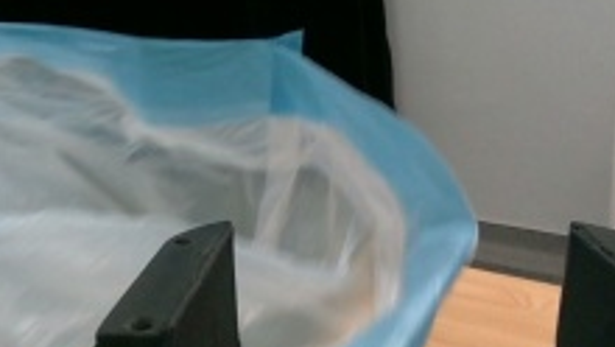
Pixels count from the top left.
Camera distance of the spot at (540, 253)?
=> 190.6cm
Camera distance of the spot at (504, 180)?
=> 191.5cm
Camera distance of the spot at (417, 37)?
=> 193.1cm
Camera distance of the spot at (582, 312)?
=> 9.3cm
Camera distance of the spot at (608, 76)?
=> 165.8cm
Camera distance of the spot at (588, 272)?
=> 9.1cm
